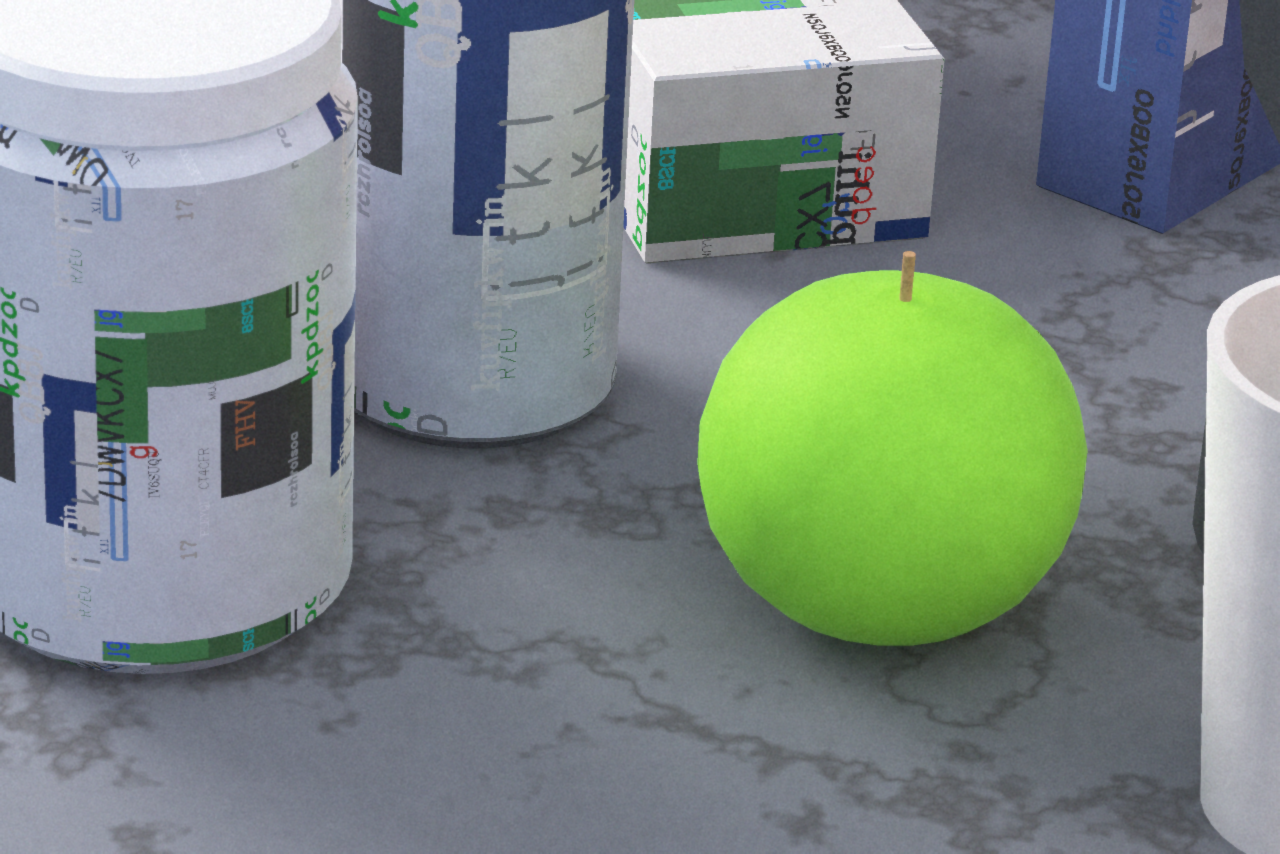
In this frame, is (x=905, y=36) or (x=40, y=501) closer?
(x=40, y=501)

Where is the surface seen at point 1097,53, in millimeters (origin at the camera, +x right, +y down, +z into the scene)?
(113, -92, 995)

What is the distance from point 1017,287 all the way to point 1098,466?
8.5 cm

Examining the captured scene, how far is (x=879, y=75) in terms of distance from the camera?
38.11 inches

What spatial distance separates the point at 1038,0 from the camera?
1.126 m

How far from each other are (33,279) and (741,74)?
243 mm

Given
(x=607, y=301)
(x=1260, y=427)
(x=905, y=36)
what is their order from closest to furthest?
(x=1260, y=427)
(x=607, y=301)
(x=905, y=36)

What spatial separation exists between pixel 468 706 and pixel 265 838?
0.060 m

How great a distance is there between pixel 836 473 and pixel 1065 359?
0.548ft

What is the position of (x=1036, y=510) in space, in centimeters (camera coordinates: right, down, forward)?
(7.9, 1.7, 80.1)

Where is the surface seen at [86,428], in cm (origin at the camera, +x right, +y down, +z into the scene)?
(-10.6, 0.0, 77.8)

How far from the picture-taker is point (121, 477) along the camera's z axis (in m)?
0.783

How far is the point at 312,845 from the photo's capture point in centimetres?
76.4

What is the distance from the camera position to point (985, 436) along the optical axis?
79.2 cm

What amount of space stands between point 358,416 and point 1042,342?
0.169m

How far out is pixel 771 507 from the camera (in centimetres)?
80.0

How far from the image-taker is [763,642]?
0.833 m

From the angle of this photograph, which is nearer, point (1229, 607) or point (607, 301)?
point (1229, 607)

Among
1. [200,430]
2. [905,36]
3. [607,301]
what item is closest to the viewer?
[200,430]

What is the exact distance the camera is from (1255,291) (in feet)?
2.490

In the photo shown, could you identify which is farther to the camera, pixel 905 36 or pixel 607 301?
pixel 905 36

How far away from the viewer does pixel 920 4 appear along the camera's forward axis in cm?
112.0

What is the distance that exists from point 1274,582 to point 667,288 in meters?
0.260
